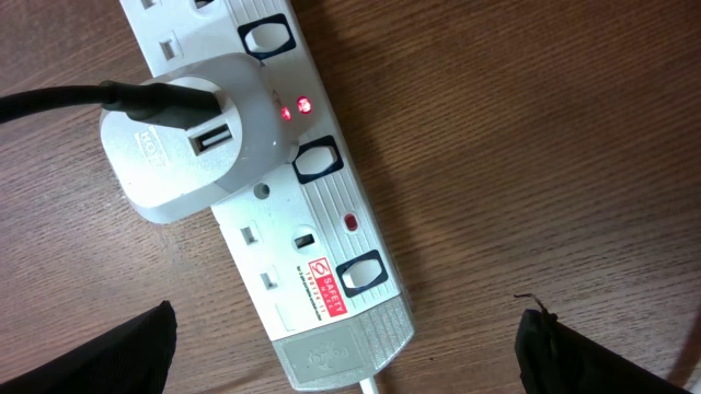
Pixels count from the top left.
What move in the plane at right angles to the fingers makes the tool tip face the red light at (301, 106) head-on? No need to be exact.
That's 20 millimeters to the left and 43 millimeters up.
What move in the plane at right angles to the fingers makes the tool tip face the white plug at (180, 142) head-on? No need to be exact.
That's 57 millimeters to the left and 38 millimeters up.
What is the remaining forward travel for the fingers to reach the white plug at (180, 142)? No need to be exact.
Looks like 45 millimeters.
From the fingertips, how far forward (along the gripper axis) is the socket at (328, 263)? No need to be exact.
It's 58 millimeters.
